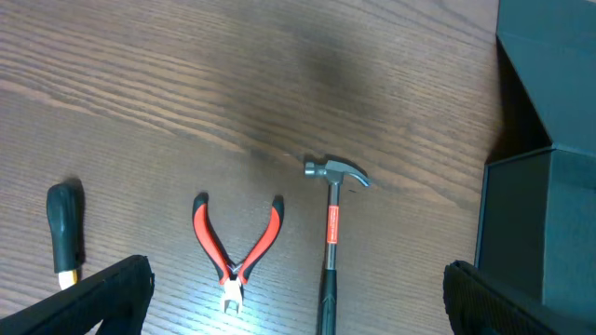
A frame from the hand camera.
An arm moving in from the image's right side grabs the first object it reaches horizontally. Which is it, the dark green-handled screwdriver at (65,194) or the red-handled pliers at (233,273)?
Options: the red-handled pliers | the dark green-handled screwdriver
=> the red-handled pliers
Tapping the dark green-handled screwdriver at (65,194) on its right edge sends it which way, away from the centre or toward the centre of the image?
Options: toward the centre | away from the centre
=> away from the centre
